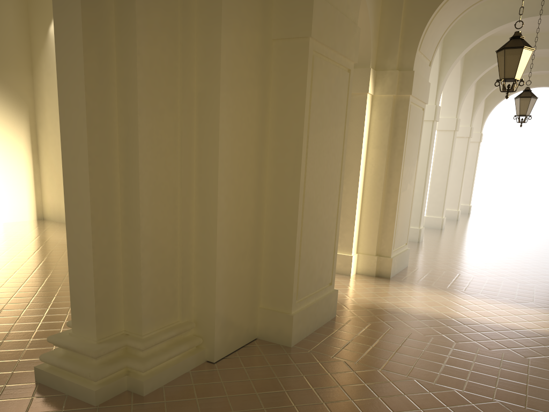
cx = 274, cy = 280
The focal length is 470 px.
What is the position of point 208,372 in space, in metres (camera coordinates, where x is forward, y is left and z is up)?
(5.12, 0.72, -0.99)

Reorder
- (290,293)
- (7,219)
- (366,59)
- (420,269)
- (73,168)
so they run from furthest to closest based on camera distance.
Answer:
(7,219)
(420,269)
(366,59)
(290,293)
(73,168)

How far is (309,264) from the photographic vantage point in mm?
6100

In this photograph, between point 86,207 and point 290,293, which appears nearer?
point 86,207

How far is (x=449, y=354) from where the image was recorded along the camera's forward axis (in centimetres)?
597

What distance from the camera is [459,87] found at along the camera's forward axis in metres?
16.3

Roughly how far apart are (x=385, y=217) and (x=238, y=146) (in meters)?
5.28

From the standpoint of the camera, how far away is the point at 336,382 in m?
5.06

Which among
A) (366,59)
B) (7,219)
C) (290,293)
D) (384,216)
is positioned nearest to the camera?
(290,293)

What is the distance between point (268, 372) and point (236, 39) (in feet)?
11.4

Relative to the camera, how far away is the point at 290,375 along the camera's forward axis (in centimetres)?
514

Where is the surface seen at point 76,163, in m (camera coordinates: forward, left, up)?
(4.19, 1.76, 1.05)

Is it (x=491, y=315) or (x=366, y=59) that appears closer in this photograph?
(x=491, y=315)

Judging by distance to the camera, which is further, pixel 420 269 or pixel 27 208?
pixel 27 208

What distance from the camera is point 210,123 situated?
15.5 ft

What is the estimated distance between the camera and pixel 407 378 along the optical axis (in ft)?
17.2

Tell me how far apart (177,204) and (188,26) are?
1687 millimetres

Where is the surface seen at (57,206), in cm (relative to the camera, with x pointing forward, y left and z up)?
(1449, 669, 230)

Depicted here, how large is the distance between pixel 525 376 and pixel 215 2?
520 cm

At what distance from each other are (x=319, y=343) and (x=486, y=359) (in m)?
2.07

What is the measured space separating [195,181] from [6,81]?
1162 centimetres

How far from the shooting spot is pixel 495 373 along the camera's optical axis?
5479 millimetres

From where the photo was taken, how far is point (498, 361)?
5838mm
